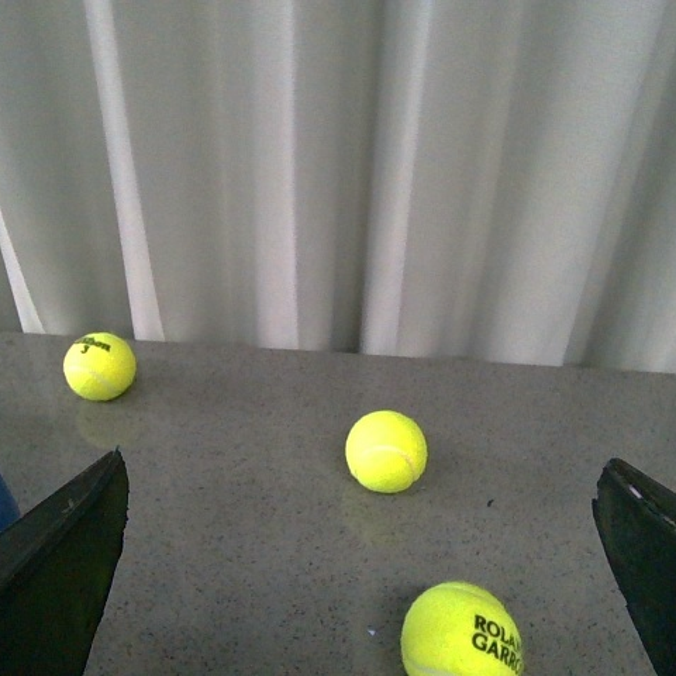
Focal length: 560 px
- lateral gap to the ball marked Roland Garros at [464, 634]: Right: 0.075 metres.
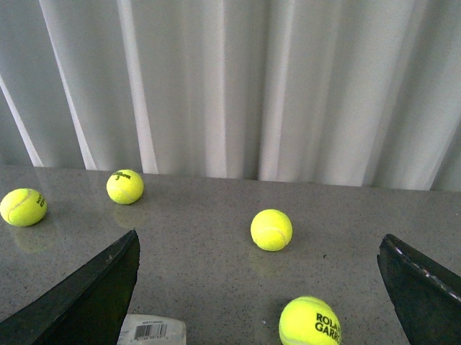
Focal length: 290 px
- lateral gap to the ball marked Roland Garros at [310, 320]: Right: 0.074 metres.
